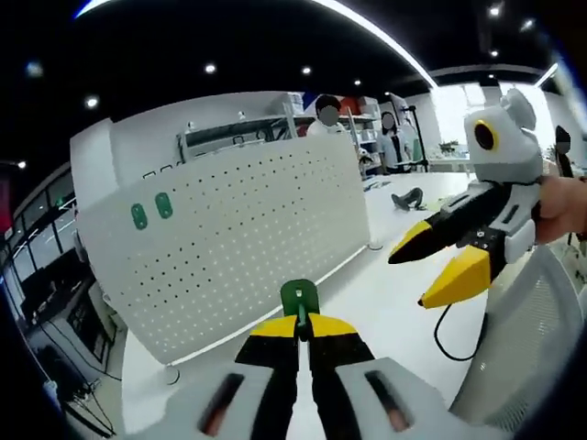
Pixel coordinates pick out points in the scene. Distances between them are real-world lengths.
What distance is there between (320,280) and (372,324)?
0.213 m

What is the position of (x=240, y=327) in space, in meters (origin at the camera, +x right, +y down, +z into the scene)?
(-0.132, 0.236, 0.384)

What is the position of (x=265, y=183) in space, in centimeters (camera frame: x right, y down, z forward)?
(-6.8, -8.4, 39.0)

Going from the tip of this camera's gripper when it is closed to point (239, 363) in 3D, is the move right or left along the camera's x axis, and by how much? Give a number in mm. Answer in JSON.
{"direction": "left", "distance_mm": 19}

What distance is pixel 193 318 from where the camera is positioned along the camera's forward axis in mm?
319

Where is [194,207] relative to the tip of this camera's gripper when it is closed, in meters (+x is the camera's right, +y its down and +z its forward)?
(-0.183, -0.080, 0.186)

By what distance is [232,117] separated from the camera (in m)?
2.591

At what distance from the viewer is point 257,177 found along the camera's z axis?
0.379m

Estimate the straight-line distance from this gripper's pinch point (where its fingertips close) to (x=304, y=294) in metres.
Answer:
0.007

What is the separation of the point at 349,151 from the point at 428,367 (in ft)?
1.852

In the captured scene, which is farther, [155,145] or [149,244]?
[155,145]

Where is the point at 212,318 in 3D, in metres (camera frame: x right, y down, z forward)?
(-0.181, 0.197, 0.343)

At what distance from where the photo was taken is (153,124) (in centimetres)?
187.2

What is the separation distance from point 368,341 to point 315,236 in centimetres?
28.0

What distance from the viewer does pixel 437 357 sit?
0.194m

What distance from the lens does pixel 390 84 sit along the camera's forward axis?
3.905 m

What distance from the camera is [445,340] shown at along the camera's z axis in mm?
216

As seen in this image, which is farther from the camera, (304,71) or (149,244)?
(304,71)

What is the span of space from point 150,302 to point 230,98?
324.7cm

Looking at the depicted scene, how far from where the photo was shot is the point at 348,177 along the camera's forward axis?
543mm

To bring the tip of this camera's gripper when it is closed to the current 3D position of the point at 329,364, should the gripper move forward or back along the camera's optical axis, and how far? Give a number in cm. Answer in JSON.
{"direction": "back", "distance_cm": 6.8}

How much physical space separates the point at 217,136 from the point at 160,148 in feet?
2.767

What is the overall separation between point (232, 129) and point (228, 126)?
16.4 cm

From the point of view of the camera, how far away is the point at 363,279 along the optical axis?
468mm

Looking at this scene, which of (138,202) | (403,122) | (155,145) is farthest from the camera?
(155,145)

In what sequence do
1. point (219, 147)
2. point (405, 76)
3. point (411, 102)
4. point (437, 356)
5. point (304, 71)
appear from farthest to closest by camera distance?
point (411, 102) → point (405, 76) → point (304, 71) → point (219, 147) → point (437, 356)

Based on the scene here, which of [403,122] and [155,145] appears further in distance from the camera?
[155,145]
